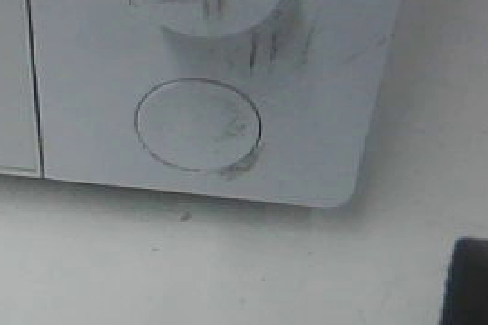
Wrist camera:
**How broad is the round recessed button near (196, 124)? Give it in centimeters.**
3.5 centimeters

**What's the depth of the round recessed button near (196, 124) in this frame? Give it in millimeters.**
254 millimeters

